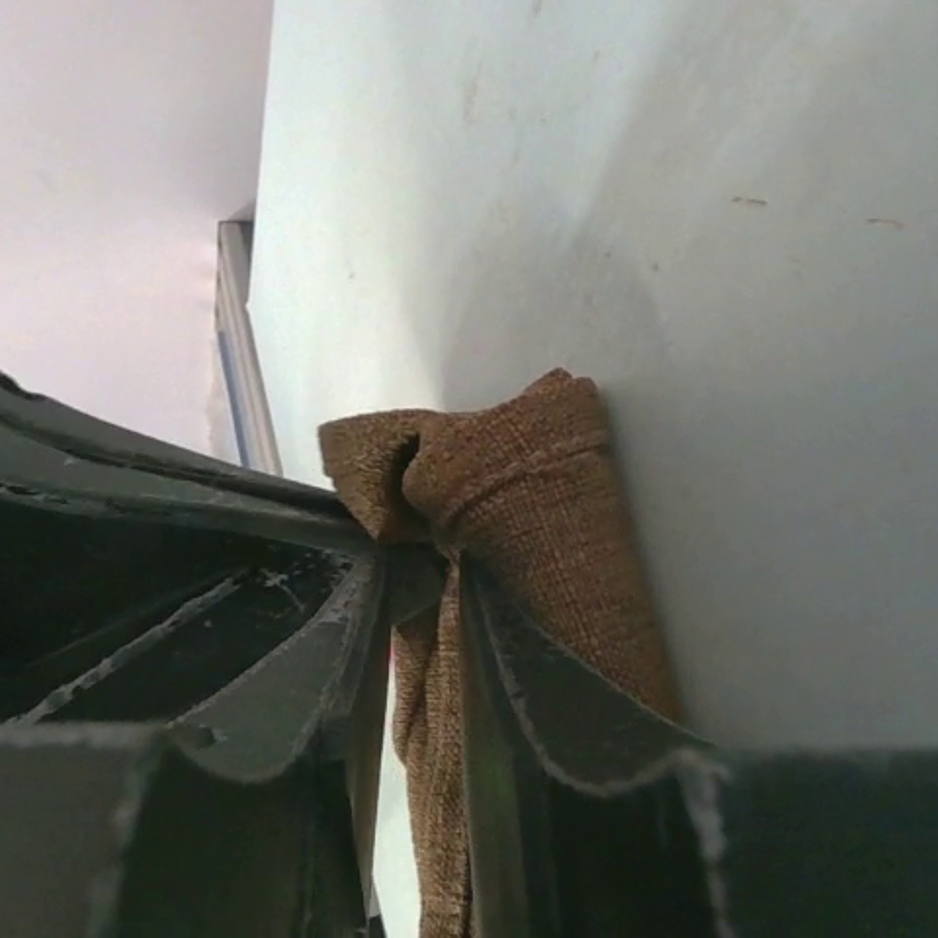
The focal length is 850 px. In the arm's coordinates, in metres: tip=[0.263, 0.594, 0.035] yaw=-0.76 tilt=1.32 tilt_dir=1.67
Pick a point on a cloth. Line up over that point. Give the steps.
Cloth: at (489, 483)
Going straight down, the gripper lands at: (422, 564)
Offset right in the image ≈ 0.025 m
Offset up in the image ≈ 0.020 m
Image right, in the arm's axes = (cos(yaw), sin(yaw)) = (cos(-0.76), sin(-0.76)) = (0.725, -0.689)
Image up, in the arm's axes = (-sin(yaw), cos(yaw)) = (0.689, 0.725)
Move = offset right · image right + offset up · image up = 0.025 · (0.725, -0.689) + 0.020 · (0.689, 0.725) = (0.032, -0.003) m
New position = tip + move = (0.263, 0.594) + (0.032, -0.003) = (0.295, 0.591) m
Distance to move = √(0.032² + (-0.003)²) = 0.032 m
Lined up before moving (within 0.02 m)? 0.032 ≥ 0.02, so no
